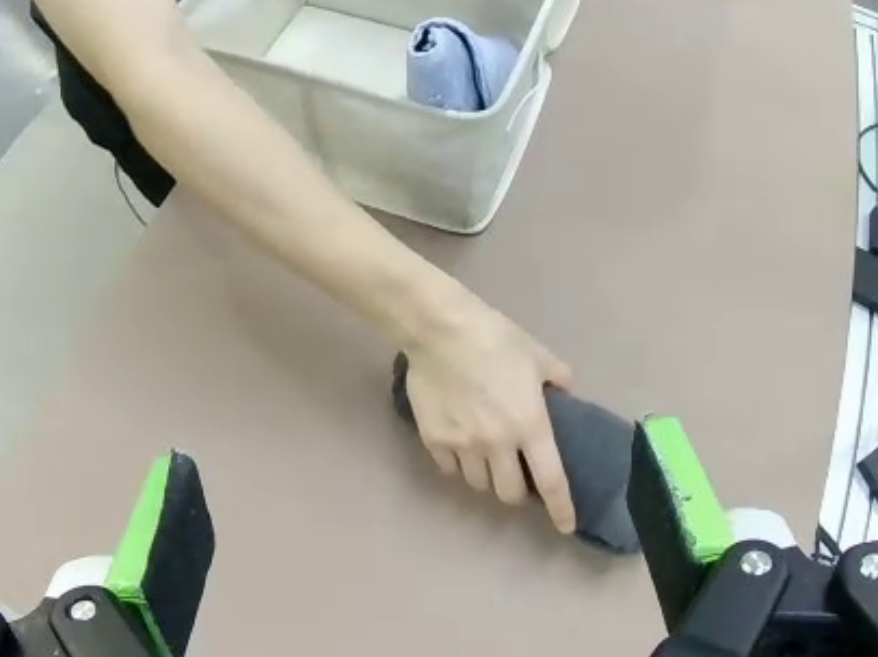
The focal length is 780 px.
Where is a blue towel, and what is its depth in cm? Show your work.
Pixel: (459, 68)
Edge pixels: (449, 108), (469, 28)
Apparent span = √((469 − 449)² + (108 − 28)²) = 82 px
Real span ≈ 5.7 cm
Distance from the camera = focal length × real span / apparent span = 780 × 5.7 / 82 = 54.2 cm
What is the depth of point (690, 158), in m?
0.659
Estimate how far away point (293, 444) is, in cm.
55.2
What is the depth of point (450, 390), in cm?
47.7
